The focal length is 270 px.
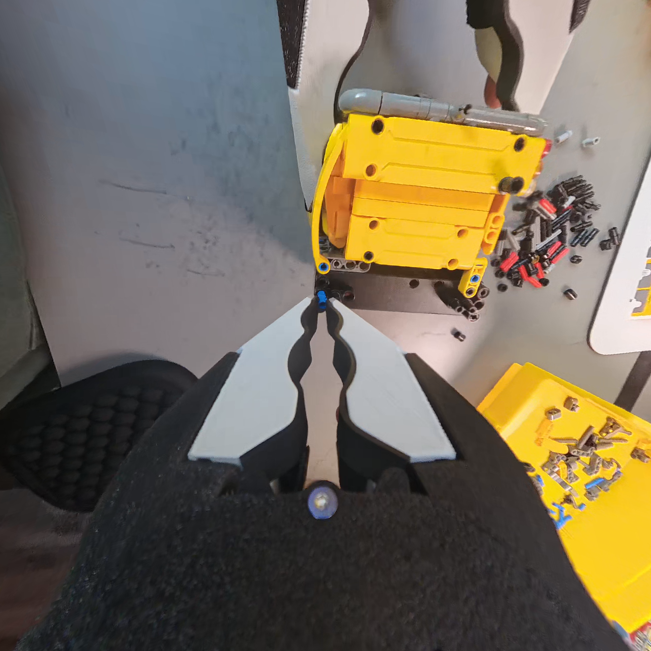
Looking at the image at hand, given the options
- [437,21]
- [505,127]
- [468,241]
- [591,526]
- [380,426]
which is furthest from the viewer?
[591,526]

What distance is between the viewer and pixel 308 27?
4.20 inches

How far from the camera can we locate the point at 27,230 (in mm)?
192

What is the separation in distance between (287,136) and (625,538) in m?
0.58

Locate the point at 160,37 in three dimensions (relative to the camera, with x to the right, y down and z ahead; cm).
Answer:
(-9.9, -17.4, 16.5)

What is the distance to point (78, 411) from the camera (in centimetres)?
22.4

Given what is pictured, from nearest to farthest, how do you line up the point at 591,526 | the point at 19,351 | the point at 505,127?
the point at 505,127 < the point at 19,351 < the point at 591,526

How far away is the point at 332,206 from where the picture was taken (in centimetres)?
14.4

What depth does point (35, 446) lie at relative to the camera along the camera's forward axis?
0.23 metres

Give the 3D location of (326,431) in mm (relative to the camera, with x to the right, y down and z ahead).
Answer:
(1, 112, 290)

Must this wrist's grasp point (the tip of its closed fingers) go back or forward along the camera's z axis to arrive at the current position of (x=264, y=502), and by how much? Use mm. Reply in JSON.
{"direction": "back", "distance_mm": 101}

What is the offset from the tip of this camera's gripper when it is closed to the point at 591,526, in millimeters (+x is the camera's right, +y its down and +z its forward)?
(362, 288, 219)

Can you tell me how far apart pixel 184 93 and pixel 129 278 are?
134 mm

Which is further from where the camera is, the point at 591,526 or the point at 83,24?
the point at 591,526

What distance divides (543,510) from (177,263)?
240 mm

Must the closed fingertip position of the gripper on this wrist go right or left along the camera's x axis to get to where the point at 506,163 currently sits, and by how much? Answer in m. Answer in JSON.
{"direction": "right", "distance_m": 0.082}

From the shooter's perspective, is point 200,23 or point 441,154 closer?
point 441,154

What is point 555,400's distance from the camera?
1.013ft

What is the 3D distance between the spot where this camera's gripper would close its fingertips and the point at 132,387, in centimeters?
18.5

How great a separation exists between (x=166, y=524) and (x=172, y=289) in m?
0.20

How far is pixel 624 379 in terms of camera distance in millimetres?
314

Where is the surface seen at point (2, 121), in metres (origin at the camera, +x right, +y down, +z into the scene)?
(-0.201, -0.127, 0.170)

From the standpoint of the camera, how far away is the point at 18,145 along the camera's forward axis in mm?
175

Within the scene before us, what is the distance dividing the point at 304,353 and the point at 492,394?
0.27 metres

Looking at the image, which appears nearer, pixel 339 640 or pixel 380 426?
pixel 339 640

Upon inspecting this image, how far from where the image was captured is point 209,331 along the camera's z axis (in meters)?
0.23

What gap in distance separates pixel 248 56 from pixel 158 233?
130mm
